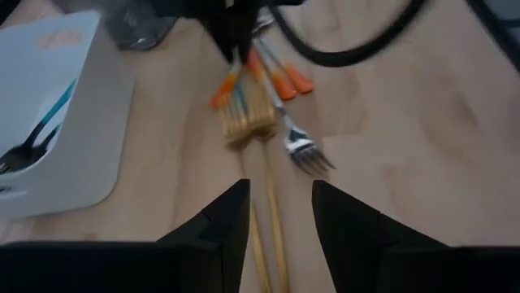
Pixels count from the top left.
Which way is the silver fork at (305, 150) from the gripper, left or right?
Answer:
Right for the silver fork at (305, 150).
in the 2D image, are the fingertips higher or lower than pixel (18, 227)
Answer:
The fingertips are higher in the 2D image.
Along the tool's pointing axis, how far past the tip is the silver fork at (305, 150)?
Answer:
Looks like 133 mm.
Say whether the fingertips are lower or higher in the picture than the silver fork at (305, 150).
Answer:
The fingertips are lower in the picture.
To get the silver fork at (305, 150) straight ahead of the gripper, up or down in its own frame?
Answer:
It's down.
